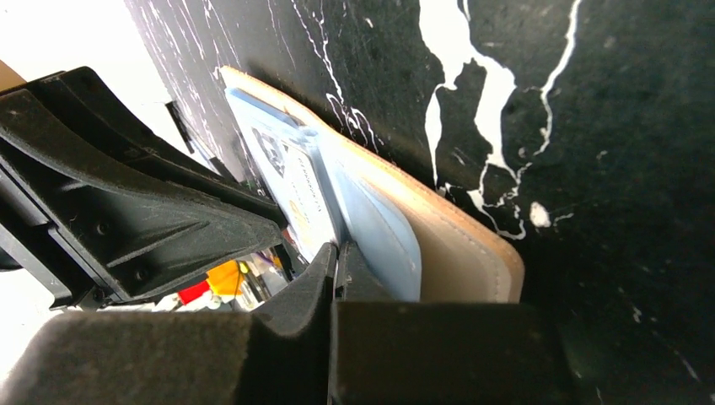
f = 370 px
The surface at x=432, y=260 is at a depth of 0.09 m.
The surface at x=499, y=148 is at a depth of 0.06 m.
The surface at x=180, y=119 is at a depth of 0.60 m.
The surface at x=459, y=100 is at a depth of 0.07 m.
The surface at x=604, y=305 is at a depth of 0.06 m.
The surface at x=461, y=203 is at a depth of 0.08 m.
